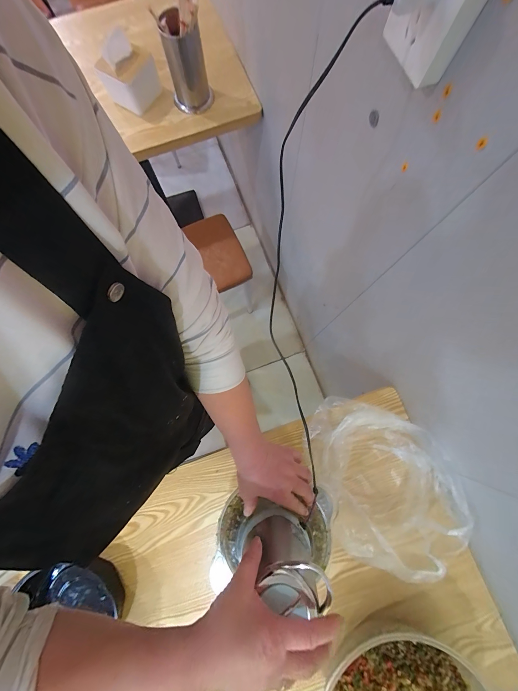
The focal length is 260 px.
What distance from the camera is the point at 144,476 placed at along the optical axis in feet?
0.854

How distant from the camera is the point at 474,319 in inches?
16.53

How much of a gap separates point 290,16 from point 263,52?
21.9cm

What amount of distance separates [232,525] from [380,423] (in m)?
0.352

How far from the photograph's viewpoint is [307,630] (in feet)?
0.849

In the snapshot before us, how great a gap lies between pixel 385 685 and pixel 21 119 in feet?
2.574

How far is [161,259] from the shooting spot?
0.202 meters

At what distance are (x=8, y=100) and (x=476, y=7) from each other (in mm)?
348

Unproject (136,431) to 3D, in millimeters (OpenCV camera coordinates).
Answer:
(-104, 73, 218)

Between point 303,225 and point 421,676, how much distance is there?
102.6cm

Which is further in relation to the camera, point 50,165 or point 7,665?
point 7,665

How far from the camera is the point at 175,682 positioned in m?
0.224

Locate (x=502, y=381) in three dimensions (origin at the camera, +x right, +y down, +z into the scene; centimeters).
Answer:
(41.1, 6.1, 44.6)

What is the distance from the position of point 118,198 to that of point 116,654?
0.382 meters

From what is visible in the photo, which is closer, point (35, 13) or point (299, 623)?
point (35, 13)

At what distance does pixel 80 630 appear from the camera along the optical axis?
0.244 metres

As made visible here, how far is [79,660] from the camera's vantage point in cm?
22.7

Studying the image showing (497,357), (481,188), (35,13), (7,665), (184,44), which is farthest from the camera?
(184,44)

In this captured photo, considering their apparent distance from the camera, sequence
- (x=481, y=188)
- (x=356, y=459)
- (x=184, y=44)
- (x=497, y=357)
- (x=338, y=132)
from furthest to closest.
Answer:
(x=184, y=44)
(x=356, y=459)
(x=338, y=132)
(x=497, y=357)
(x=481, y=188)

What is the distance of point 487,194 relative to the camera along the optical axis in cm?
28.7

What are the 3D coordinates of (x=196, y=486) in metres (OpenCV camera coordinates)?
(-0.139, 0.314, 0.577)

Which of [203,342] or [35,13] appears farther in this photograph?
[203,342]

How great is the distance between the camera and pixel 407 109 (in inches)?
12.89
